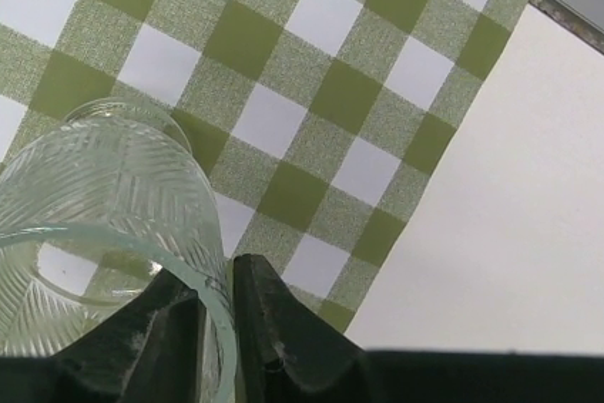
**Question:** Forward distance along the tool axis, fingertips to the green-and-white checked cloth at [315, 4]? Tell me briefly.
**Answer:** Approximately 11.9 cm.

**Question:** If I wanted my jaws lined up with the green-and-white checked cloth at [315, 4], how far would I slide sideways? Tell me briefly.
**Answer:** 3.7 cm right or so.

